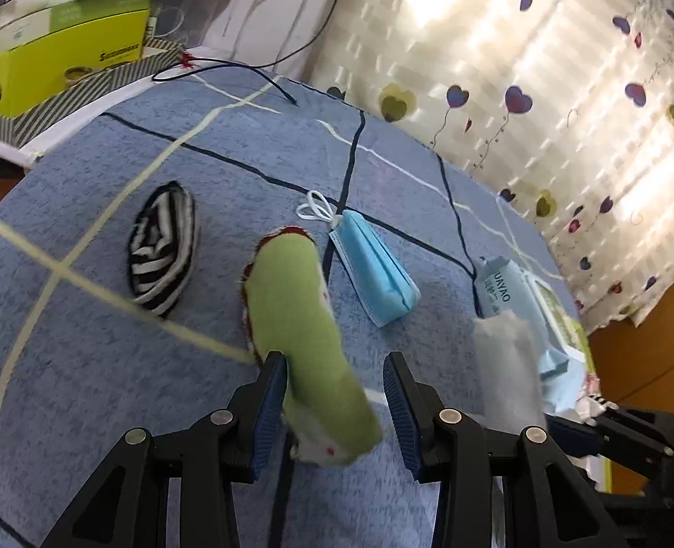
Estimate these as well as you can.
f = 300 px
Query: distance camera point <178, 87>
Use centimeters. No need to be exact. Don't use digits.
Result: twenty-eight centimetres
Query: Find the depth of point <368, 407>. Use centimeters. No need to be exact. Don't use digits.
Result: twelve centimetres
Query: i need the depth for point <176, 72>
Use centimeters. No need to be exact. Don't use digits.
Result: thirty-two centimetres
